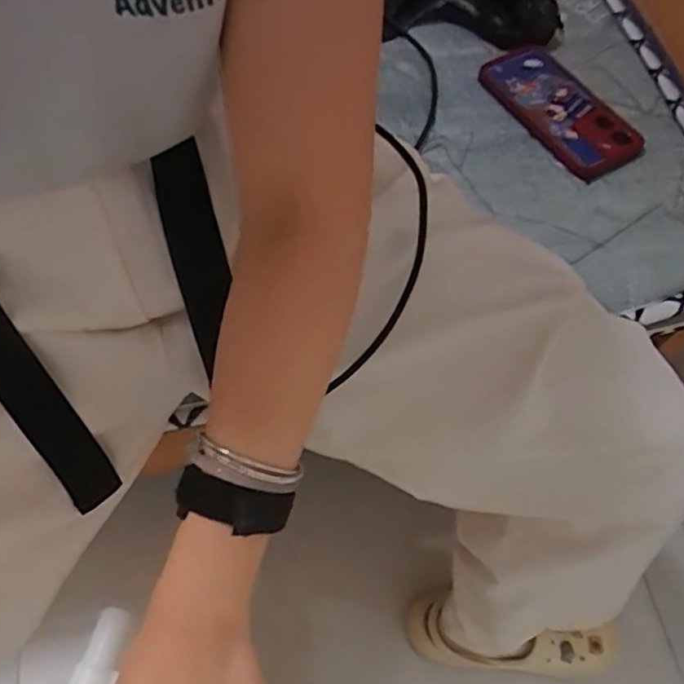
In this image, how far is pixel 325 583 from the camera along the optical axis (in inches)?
33.95

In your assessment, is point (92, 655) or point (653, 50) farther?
point (653, 50)

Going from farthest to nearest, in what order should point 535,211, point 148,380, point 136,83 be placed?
point 535,211 > point 148,380 > point 136,83

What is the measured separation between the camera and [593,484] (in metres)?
0.392

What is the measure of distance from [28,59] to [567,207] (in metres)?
0.443

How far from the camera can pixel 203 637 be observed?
12.20 inches

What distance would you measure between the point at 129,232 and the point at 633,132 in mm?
472

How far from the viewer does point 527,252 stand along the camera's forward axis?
0.426 m

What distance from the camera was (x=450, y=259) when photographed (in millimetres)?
430

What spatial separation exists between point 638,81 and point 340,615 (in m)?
0.803

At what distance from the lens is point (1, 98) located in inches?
9.31

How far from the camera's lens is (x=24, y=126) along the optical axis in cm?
25.1

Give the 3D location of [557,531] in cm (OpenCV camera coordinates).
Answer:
(16.5, 14.6, 46.3)

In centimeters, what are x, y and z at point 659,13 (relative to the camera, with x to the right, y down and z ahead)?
(33.3, -34.4, 64.7)

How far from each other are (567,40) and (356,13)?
49.2 cm

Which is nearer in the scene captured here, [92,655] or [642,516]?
[92,655]

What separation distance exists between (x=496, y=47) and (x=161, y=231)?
44.2cm

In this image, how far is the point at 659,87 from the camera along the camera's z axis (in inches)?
24.04

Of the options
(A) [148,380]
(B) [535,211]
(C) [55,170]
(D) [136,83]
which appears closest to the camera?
(D) [136,83]

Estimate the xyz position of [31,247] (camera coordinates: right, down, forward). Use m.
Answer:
(-0.174, -0.053, 0.347)

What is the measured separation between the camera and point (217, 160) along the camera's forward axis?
35.4 cm

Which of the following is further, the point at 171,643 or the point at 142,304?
the point at 142,304

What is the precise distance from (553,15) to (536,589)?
1.830 ft
